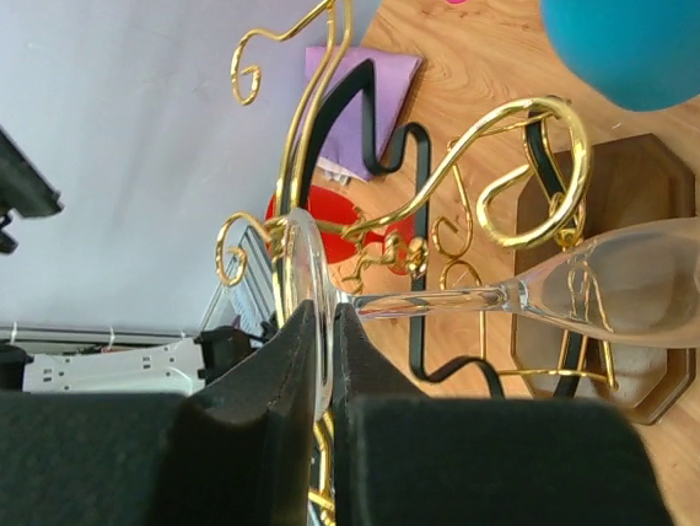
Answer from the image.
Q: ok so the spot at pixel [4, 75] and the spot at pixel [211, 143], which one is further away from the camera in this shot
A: The spot at pixel [211, 143]
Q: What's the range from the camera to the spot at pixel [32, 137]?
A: 65.4 cm
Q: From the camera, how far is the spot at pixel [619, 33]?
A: 21.0 cm
